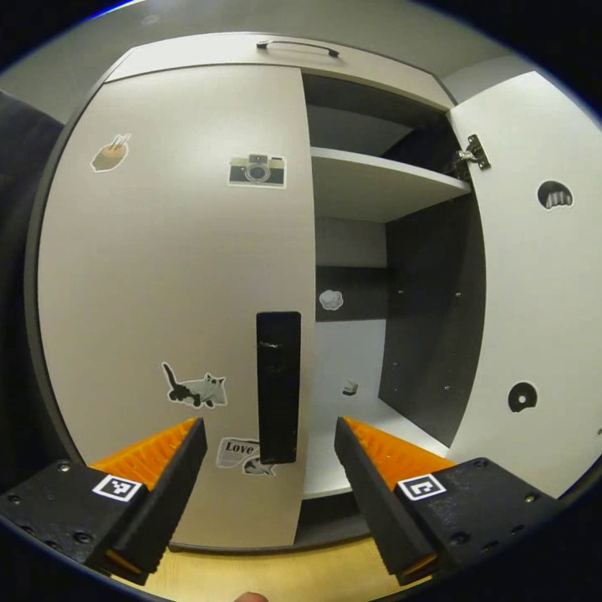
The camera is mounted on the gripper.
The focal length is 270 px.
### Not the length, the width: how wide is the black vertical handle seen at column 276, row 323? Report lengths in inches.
1.2 in

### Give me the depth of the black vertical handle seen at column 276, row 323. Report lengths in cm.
17.5 cm

